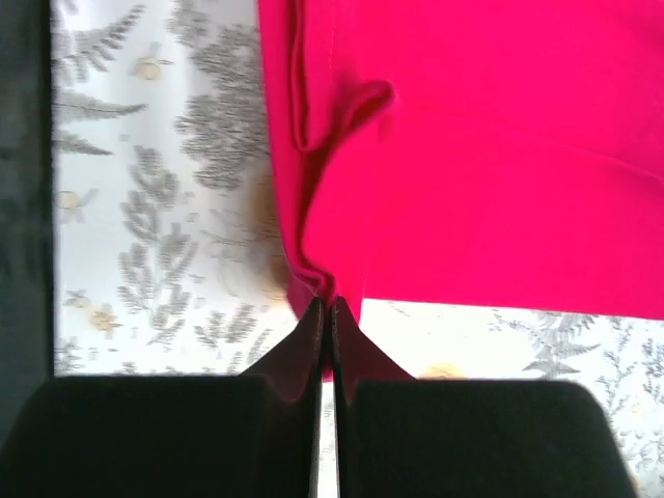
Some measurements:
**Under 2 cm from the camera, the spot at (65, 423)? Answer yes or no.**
No

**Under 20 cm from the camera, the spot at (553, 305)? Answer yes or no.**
No

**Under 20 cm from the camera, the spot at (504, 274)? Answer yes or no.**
No

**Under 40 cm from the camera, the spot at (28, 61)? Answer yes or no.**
Yes

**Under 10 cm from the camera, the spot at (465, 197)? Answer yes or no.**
No

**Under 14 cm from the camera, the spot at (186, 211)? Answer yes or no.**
No

